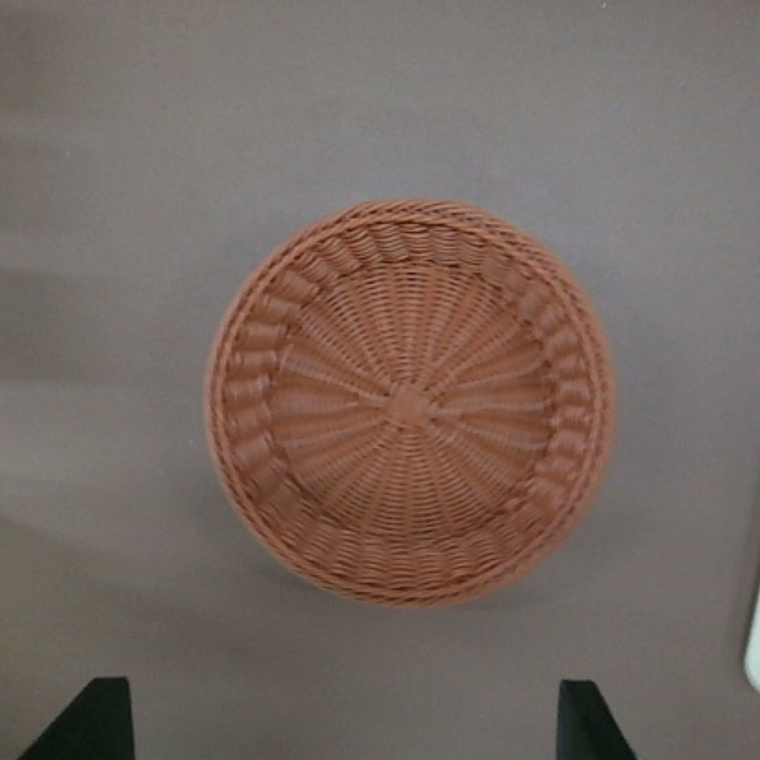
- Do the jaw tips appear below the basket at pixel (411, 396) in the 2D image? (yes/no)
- Yes
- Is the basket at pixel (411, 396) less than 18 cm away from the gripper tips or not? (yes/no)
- No
